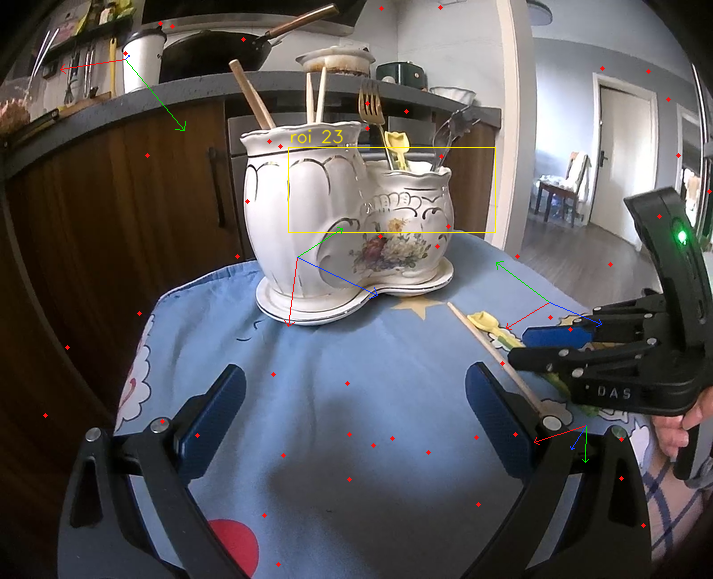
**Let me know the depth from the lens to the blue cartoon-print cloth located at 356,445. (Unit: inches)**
5.2 inches

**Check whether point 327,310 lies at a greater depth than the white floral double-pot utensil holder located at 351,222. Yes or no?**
Yes

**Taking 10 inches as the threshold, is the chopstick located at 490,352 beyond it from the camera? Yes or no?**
No

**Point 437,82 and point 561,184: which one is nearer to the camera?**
Point 437,82

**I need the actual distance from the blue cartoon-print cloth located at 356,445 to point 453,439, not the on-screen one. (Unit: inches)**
2.1 inches

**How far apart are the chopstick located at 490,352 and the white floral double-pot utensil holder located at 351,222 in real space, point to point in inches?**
5.5 inches

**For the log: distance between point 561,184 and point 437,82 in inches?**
93.7 inches

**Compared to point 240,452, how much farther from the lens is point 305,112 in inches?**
13.6 inches

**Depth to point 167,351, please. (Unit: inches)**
6.9 inches

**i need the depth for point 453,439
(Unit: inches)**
5.1 inches

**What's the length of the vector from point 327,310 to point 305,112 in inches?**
18.3 inches

